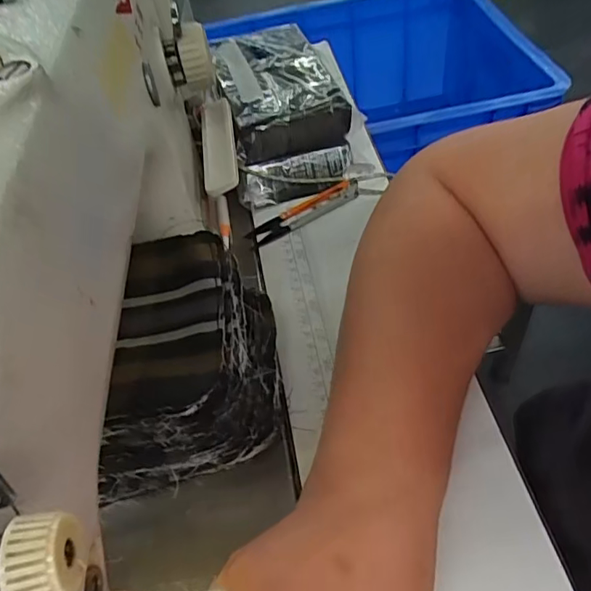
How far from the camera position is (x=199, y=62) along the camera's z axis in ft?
1.115

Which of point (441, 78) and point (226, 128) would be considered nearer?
point (226, 128)

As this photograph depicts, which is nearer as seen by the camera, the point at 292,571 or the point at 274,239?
the point at 292,571

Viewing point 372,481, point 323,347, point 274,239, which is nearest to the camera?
point 372,481

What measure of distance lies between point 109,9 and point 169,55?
0.085m

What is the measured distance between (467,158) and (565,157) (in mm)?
60

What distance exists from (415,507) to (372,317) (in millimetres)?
100

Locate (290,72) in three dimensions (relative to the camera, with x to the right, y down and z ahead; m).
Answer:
(-0.004, -0.184, 0.448)

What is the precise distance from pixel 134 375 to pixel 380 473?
5.02 inches

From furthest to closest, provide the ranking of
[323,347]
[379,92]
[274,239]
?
[379,92] > [274,239] > [323,347]

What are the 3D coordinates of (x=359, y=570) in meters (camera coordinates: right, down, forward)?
(0.026, 0.110, 0.217)

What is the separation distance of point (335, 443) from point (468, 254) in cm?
11.9

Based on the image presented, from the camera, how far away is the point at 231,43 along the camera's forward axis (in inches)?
18.57

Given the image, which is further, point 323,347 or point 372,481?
point 323,347

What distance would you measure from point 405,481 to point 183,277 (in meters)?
0.158

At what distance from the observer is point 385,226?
31.1 centimetres

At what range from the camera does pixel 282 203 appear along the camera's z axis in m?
0.442

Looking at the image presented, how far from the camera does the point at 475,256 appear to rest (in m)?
0.285

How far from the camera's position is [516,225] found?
1.003ft

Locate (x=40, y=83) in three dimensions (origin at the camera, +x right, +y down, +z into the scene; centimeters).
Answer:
(-8.4, -7.0, 17.8)

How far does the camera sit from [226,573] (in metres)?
0.221

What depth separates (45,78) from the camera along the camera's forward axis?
18.0cm

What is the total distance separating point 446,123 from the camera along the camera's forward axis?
0.587 meters
